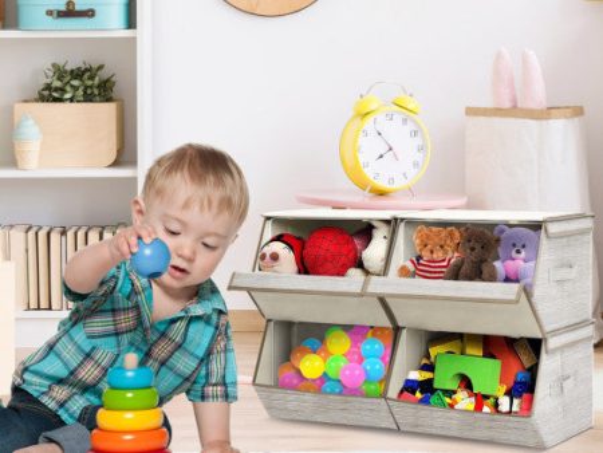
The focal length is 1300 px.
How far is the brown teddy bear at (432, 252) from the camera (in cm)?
252.9
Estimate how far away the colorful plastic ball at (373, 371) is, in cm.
254.7
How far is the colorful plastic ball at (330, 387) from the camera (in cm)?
259.4
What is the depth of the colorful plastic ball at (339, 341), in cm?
259.8
